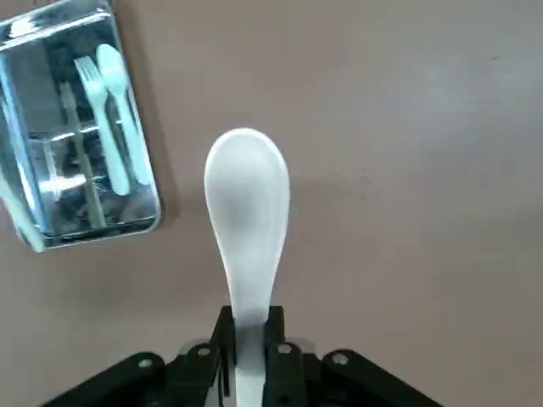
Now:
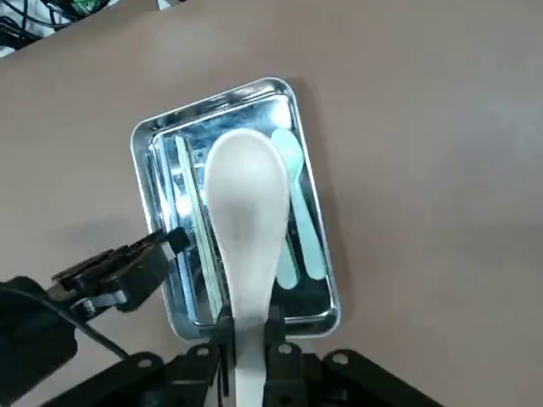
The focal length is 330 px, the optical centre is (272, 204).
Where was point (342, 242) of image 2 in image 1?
[165, 151]
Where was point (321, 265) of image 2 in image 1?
[147, 173]
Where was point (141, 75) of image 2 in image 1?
out of view
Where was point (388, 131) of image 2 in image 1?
[197, 49]
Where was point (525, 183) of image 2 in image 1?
[299, 95]
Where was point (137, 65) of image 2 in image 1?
out of view
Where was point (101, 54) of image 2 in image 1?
out of view
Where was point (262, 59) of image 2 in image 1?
out of view
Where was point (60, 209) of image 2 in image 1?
out of view
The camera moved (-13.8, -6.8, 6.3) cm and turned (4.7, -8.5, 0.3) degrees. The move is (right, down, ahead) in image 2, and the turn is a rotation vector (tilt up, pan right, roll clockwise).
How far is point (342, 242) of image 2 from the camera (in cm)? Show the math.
Same point in image 1: (165, 151)
Lens distortion: small
With the camera's turn undone = (165, 151) rotated by (-4.7, 8.5, -0.3) degrees = (218, 180)
Parallax in x = 218 - 342 = -124 px
Pixels from centre = 218 - 272 = -54 px
Depth = (focal length * move right - pixels from centre * move ahead) / parallax = (330 * (-13.8) - (-54) * 6.3) / (-124) = (-4554 - (-340.2)) / (-124) = -4213.8 / (-124) = 34.0 cm
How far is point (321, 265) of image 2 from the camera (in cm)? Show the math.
Same point in image 1: (147, 173)
Lens distortion: small
With the camera's turn undone = (147, 173) rotated by (-4.7, 8.5, -0.3) degrees = (201, 201)
Parallax in x = 201 - 321 = -120 px
Pixels from centre = 201 - 272 = -71 px
Depth = (focal length * move right - pixels from centre * move ahead) / parallax = (330 * (-13.8) - (-71) * 6.3) / (-120) = (-4554 - (-447.3)) / (-120) = -4106.7 / (-120) = 34.2 cm
